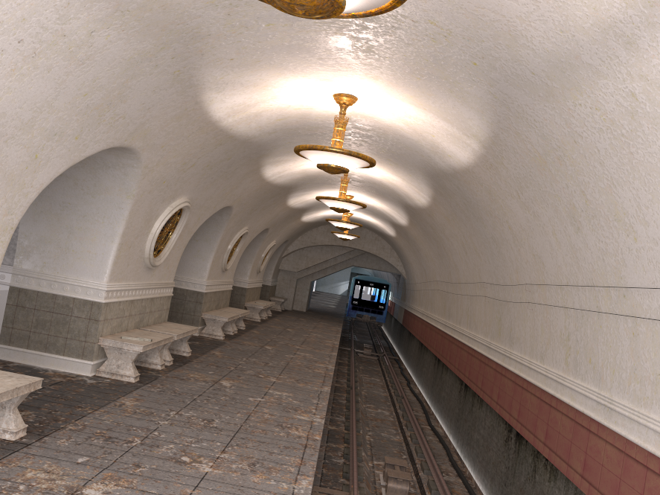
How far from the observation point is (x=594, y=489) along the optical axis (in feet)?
19.2

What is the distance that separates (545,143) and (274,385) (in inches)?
240

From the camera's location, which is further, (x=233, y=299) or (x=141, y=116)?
(x=233, y=299)

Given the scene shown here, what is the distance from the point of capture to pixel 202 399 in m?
8.42

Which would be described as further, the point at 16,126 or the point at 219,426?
the point at 219,426

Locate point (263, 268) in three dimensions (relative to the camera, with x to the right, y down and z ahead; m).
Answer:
(-2.35, 0.74, 23.40)

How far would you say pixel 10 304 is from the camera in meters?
8.69

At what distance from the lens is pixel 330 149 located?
748cm

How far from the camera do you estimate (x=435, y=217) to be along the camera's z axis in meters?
13.2

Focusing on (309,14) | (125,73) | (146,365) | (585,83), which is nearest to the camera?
(309,14)

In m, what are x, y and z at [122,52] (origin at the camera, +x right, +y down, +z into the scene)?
(-1.70, -1.60, 5.39)

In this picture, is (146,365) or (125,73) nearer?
(125,73)

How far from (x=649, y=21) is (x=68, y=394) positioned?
676 centimetres

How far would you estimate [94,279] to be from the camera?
868 centimetres

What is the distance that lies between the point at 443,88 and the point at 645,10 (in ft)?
10.3

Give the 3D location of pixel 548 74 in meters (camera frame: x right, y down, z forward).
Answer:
(1.58, -1.25, 4.81)

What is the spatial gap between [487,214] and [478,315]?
332 cm

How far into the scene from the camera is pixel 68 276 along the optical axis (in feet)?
28.5

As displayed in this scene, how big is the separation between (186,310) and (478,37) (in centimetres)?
1096

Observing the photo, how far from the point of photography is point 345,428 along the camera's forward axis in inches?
495

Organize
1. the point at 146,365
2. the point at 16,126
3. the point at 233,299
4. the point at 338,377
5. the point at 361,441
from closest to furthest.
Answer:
the point at 16,126 < the point at 146,365 < the point at 361,441 < the point at 338,377 < the point at 233,299

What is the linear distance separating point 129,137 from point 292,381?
17.7 feet

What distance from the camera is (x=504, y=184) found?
769 cm
